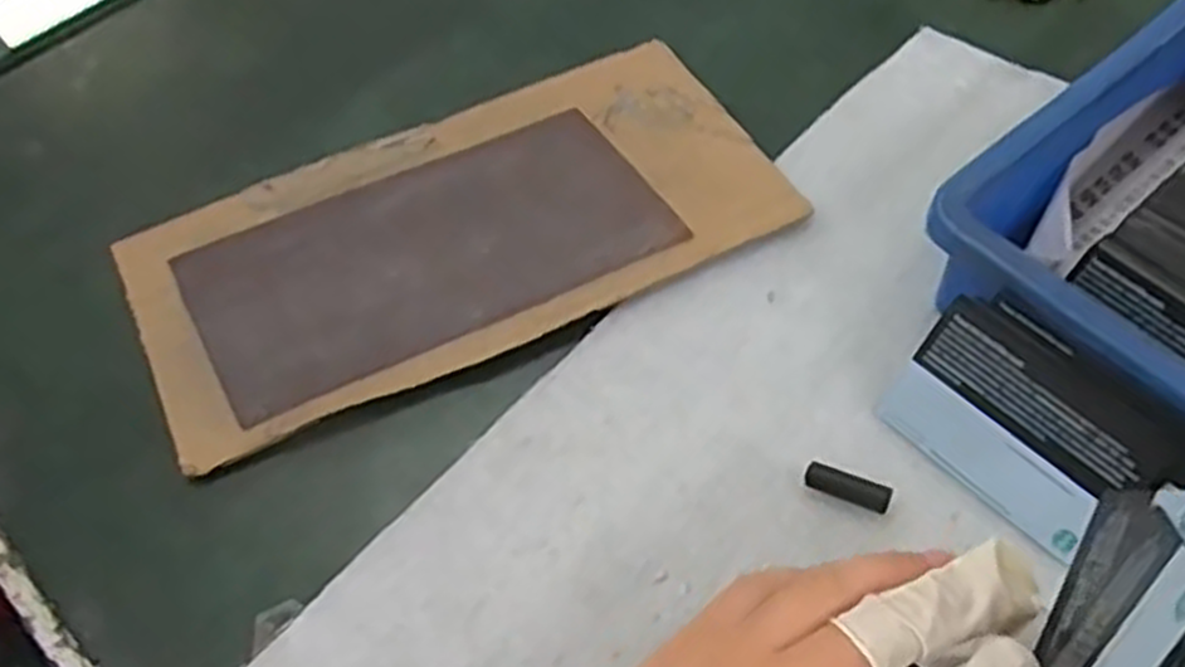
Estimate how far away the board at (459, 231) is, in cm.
42.2
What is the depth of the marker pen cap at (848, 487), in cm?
34.8
